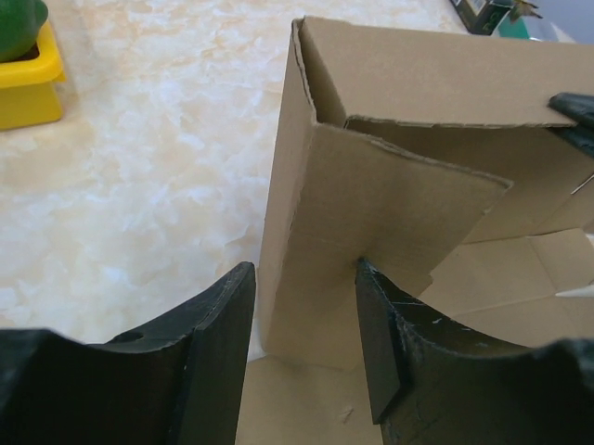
the spot at x=148, y=256 depth from viewpoint ... 263 mm
deeper object, the spot at x=535, y=185 vs the spot at x=329, y=147 ... The spot at x=535, y=185
camera-to-spot at x=482, y=394 distance ... 48 mm
the spot at x=22, y=36 range from camera ... 241 mm
the spot at x=222, y=191 z-depth ... 304 mm
